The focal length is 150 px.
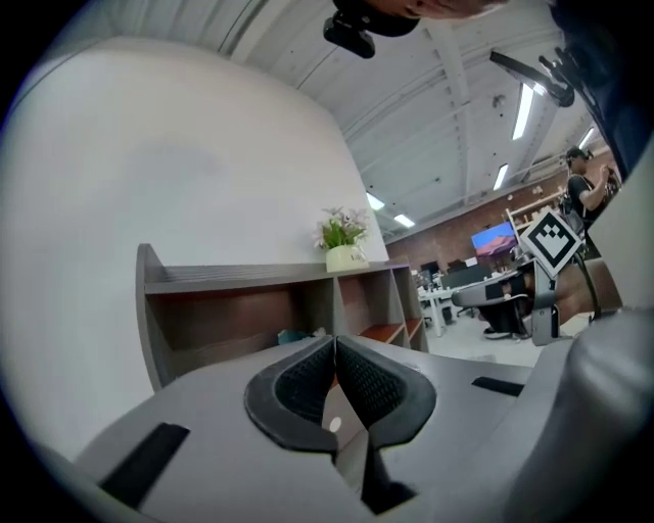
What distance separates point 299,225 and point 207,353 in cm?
40.9

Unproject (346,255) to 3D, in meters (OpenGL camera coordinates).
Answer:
(0.049, 0.015, -0.419)

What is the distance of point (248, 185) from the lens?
1.260ft

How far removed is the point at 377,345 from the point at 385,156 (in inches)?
104.41

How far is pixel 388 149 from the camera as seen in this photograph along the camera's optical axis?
1.856m

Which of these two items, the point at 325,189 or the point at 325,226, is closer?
the point at 325,226

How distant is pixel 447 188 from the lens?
2971 mm

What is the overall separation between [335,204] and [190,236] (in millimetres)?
554

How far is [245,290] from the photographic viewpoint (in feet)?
0.754

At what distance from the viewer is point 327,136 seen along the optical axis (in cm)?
89.2

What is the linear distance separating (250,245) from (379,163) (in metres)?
2.538

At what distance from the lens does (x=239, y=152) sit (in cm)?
38.6

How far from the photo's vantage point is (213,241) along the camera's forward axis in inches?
11.22

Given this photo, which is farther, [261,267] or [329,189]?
[329,189]

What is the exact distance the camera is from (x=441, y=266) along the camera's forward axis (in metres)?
4.141

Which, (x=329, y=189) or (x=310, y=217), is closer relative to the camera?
(x=310, y=217)

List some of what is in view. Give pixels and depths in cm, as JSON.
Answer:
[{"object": "pack", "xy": [291, 334], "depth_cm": 30.8}]

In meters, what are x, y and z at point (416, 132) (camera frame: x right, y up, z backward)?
(1.183, 1.754, -1.556)
